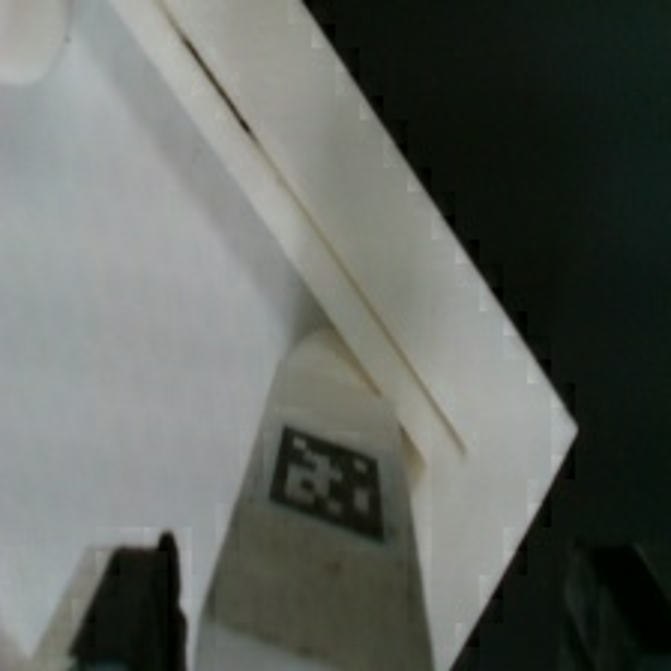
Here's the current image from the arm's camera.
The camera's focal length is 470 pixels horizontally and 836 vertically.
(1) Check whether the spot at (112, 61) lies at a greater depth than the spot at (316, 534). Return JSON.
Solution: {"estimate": true}
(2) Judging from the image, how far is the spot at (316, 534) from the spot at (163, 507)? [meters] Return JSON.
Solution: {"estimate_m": 0.096}
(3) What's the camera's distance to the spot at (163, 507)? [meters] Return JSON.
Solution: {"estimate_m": 0.157}
